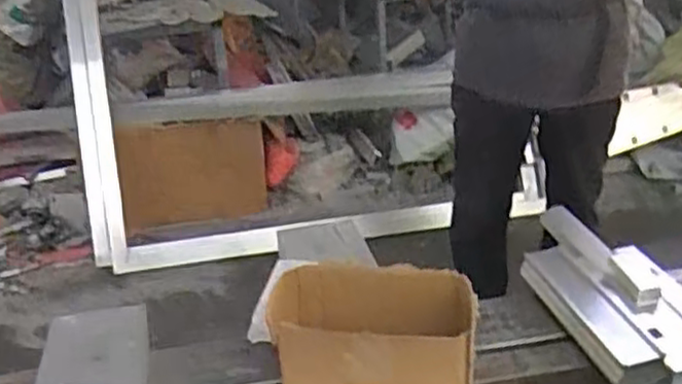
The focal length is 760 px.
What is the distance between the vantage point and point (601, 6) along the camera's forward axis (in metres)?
1.533

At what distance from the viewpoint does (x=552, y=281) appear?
127.6 centimetres

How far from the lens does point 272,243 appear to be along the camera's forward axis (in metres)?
2.404

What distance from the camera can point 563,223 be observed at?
1.653m

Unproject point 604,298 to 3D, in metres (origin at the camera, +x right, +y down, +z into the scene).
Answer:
(0.421, 0.169, 1.213)

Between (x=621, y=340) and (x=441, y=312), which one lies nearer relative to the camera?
(x=441, y=312)

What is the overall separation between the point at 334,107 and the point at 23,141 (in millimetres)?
1111

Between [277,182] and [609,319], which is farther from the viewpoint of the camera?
[277,182]

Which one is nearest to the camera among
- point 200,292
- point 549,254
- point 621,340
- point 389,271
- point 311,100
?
point 389,271

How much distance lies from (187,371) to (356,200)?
1.791 m

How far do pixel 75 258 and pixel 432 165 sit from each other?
131.0 centimetres

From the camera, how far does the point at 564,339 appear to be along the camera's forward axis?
3.874 feet

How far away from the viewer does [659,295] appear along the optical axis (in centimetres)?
120.2

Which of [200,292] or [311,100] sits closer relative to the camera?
[200,292]

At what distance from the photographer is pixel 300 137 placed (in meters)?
2.808

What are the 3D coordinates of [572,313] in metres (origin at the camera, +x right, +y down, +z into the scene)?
(0.363, 0.190, 1.189)

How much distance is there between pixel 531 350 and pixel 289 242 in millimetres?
463

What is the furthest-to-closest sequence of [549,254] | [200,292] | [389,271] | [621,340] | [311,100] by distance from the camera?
[311,100], [200,292], [549,254], [621,340], [389,271]

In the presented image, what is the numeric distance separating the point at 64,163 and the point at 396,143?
1.194 meters

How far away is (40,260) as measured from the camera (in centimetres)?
249.8

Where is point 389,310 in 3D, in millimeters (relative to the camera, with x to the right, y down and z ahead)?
(66, 161, 1028)

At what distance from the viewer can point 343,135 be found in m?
2.831

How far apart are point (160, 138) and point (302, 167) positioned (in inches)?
20.94
